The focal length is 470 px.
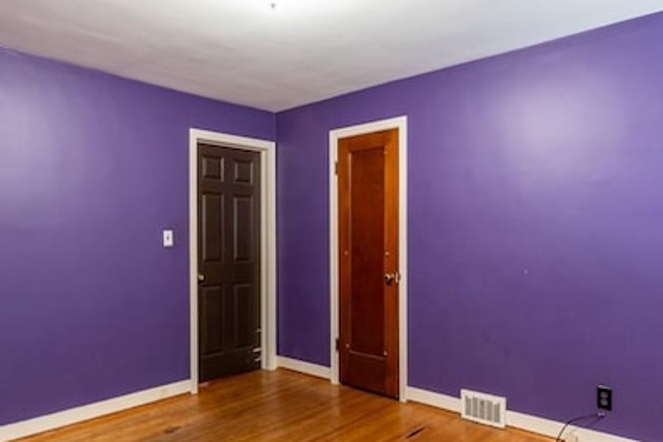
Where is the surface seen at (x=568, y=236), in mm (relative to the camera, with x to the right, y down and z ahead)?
(1517, 102, 3039)

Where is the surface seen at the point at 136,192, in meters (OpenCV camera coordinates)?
(-1.54, -0.22, 3.75)

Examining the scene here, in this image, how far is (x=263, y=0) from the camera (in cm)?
253

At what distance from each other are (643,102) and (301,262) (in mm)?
2955

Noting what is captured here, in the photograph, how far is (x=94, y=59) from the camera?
11.0 feet

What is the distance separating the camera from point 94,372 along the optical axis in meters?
3.44

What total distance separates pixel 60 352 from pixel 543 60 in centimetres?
385

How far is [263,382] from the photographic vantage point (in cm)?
422

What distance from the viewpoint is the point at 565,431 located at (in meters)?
2.97

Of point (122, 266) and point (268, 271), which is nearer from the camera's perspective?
point (122, 266)

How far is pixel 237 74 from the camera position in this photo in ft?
12.0

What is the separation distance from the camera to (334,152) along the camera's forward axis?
429 centimetres

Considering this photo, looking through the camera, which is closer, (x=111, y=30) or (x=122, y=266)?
(x=111, y=30)

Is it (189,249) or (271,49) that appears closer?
(271,49)

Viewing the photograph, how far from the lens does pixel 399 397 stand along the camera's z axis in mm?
3736

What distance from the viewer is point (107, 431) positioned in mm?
3187

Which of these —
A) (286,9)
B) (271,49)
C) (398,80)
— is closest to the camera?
(286,9)

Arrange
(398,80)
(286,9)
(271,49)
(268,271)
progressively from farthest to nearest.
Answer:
(268,271) > (398,80) > (271,49) > (286,9)

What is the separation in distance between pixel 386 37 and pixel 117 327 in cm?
285

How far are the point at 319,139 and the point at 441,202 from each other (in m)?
1.40

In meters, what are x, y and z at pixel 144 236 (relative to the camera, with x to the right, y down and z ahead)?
(-1.50, 0.13, 3.78)

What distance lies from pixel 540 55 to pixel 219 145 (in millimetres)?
2716

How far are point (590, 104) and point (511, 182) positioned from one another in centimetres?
66
